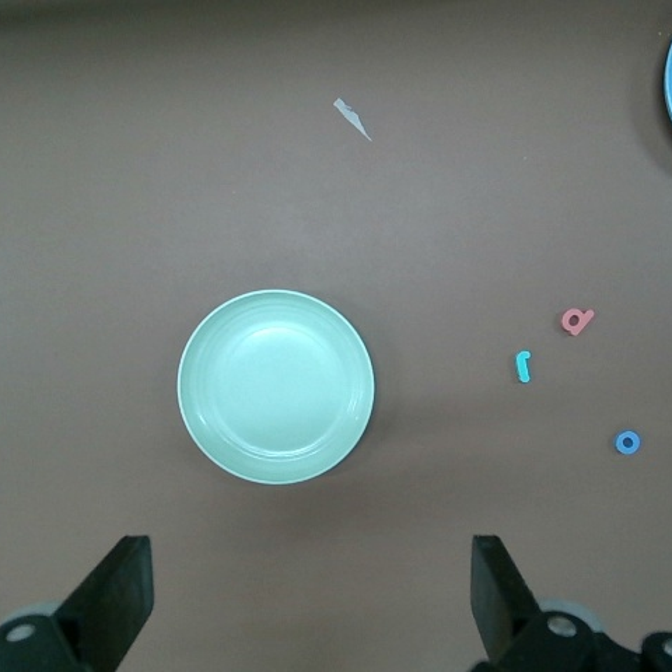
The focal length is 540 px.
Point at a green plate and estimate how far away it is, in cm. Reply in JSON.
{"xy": [276, 387], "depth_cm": 56.3}
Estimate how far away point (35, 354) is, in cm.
56.7
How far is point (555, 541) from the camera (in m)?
0.583
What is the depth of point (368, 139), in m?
0.557
